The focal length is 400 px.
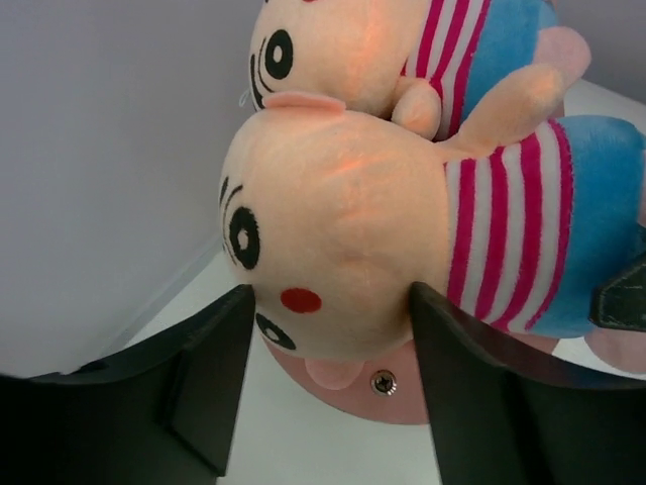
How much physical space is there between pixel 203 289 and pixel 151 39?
0.372 metres

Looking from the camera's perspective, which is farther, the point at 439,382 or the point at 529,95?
the point at 529,95

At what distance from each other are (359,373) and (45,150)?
1.321 ft

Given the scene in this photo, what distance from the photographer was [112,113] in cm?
42.7

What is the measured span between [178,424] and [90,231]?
0.495 meters

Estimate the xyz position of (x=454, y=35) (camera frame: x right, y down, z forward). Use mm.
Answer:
(59, -97, 183)

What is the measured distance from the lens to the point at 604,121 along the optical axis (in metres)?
0.140

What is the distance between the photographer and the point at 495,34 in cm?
18.0

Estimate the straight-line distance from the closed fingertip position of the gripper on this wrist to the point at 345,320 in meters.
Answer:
0.011

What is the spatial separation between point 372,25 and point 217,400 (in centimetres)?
16.3

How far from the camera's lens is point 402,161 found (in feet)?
0.471

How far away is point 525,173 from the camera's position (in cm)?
14.2

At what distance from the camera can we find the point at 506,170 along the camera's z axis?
0.474ft

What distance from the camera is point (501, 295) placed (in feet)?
0.502

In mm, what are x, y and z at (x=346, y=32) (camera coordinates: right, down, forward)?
(8, -92, 172)

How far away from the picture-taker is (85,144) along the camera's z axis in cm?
42.6

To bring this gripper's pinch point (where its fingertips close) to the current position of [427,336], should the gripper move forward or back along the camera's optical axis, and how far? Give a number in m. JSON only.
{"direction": "back", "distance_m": 0.021}

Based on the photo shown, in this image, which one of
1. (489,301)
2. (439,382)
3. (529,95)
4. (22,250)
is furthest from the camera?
(22,250)

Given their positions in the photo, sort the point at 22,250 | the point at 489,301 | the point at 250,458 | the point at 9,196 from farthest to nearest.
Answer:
the point at 250,458 > the point at 22,250 > the point at 9,196 > the point at 489,301

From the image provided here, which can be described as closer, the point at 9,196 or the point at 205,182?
the point at 9,196

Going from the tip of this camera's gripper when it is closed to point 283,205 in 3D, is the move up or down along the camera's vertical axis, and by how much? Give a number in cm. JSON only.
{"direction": "up", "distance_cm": 3.2}

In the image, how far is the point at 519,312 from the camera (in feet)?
0.512

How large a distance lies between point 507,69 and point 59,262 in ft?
1.746

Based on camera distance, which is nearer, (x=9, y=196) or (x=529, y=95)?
(x=529, y=95)

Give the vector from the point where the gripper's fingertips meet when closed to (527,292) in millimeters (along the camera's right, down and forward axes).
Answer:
(75, 0, 1)

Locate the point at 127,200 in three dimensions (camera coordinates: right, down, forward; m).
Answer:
(-0.258, -0.055, 0.504)

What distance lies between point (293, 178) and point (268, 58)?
3.41 inches
